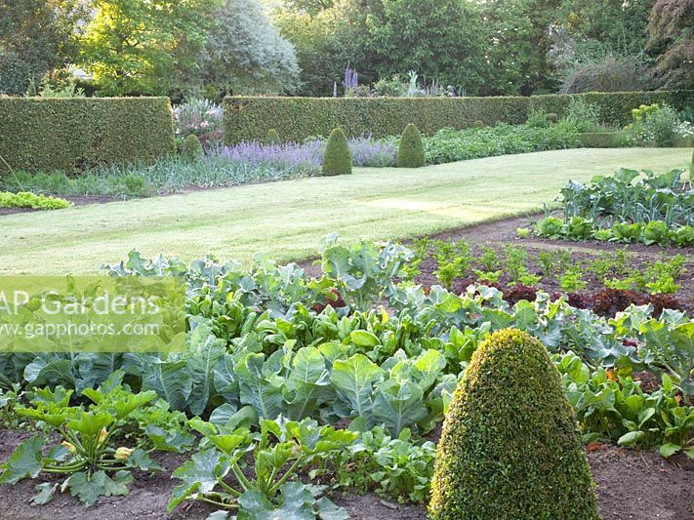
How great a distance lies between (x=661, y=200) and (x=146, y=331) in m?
5.52

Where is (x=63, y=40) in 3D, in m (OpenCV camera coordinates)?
(-9.70, -7.53, 28.34)

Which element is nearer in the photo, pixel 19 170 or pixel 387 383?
pixel 387 383

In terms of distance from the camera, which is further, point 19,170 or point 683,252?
point 19,170

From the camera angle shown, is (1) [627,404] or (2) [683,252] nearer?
(1) [627,404]

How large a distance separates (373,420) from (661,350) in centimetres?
120

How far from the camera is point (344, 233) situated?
820cm

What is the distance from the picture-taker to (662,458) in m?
2.86

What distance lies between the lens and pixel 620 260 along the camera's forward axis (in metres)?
5.90

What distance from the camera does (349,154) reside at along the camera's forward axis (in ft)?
50.2

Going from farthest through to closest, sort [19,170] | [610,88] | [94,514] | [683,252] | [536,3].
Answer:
[536,3]
[610,88]
[19,170]
[683,252]
[94,514]

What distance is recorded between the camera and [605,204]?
7.86 m

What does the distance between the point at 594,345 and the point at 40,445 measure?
2130 mm

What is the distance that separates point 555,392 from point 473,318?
5.64 feet

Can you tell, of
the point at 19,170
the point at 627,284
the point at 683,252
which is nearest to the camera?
the point at 627,284

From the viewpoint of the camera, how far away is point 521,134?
76.1 ft

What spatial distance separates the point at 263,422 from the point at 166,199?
9.42 meters

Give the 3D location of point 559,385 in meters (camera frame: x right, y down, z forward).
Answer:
(0.54, 0.32, 2.12)

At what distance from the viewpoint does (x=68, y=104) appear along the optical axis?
1390 centimetres

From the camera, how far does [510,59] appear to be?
35.6 m

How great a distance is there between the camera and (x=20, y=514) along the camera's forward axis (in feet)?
8.12

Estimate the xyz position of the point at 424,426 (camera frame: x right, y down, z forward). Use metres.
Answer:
(0.27, 0.59, 2.94)

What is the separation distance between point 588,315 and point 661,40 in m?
27.5
